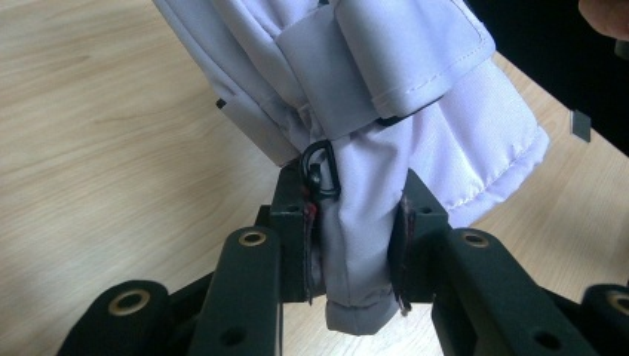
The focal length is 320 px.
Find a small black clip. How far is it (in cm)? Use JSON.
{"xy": [309, 169], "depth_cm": 8.7}
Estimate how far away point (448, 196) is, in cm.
10.3
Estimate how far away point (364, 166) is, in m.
0.086
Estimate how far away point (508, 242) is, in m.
0.254
